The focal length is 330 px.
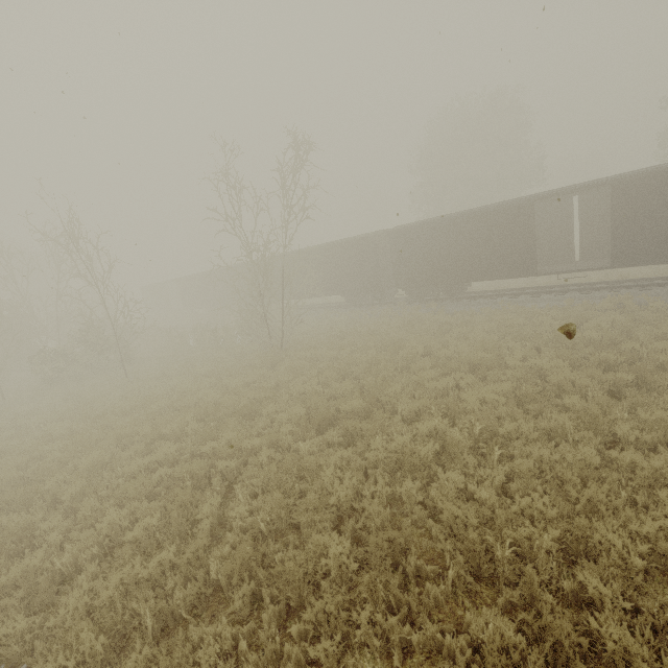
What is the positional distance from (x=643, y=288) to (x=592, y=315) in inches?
162

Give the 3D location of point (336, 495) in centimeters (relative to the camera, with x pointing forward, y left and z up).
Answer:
(567, -4, -274)

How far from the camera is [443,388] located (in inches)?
364

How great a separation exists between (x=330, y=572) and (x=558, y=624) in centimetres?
271

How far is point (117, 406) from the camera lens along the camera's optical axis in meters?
12.6

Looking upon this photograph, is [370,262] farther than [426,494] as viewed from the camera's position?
Yes

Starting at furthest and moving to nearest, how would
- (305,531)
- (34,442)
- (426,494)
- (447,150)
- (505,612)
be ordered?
(447,150), (34,442), (426,494), (305,531), (505,612)

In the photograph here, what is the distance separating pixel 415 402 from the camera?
29.1 feet

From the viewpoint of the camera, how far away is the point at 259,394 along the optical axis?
1082 cm

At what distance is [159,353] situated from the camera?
21906 mm

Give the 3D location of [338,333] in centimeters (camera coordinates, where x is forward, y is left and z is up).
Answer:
(1792, -25, 3)

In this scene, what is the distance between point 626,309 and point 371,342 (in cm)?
1006

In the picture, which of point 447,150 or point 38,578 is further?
point 447,150

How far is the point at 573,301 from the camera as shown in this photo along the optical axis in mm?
15148

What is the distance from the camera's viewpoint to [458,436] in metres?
6.60

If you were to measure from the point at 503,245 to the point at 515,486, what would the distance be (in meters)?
14.6

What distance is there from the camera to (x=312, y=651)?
3568mm

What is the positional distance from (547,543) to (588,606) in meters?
0.70

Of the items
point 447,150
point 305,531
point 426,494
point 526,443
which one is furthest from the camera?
point 447,150

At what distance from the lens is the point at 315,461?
6957mm

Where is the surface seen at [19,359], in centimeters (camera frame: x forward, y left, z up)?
(2039, 1921, -156)

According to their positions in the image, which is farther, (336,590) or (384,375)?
(384,375)
